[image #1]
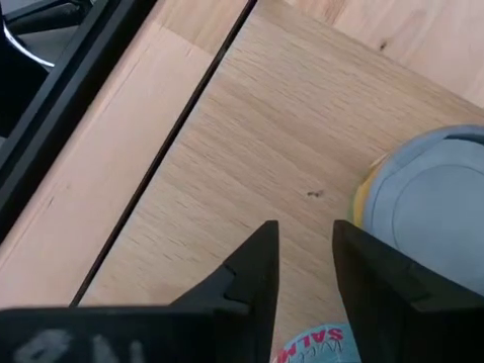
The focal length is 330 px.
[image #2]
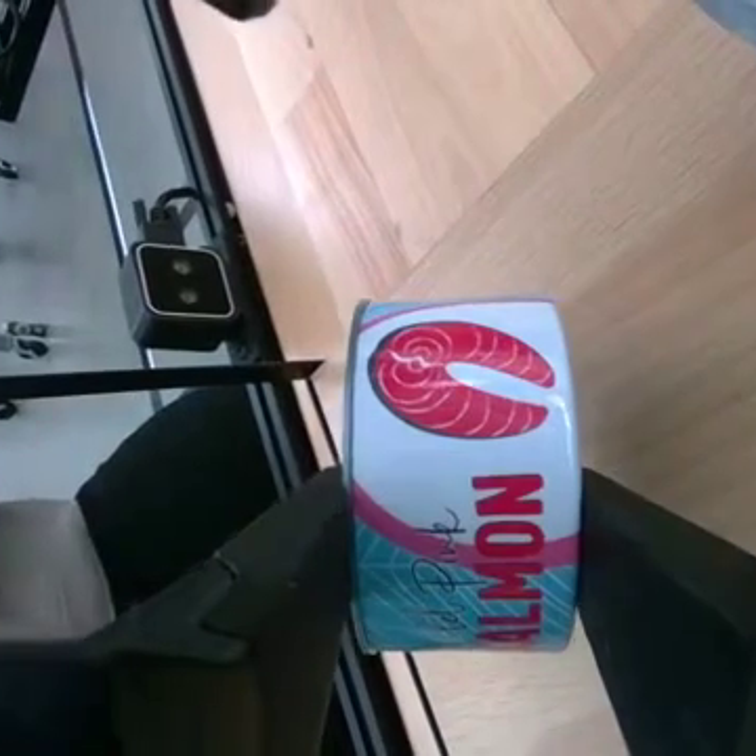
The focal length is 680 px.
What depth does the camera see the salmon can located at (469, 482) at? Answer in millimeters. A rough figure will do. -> It's about 93 millimeters away.
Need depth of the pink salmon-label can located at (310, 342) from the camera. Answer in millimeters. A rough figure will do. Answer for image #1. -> Somewhere near 133 millimeters.
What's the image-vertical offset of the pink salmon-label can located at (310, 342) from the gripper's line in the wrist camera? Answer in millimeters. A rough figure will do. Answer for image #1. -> About 52 millimeters down.
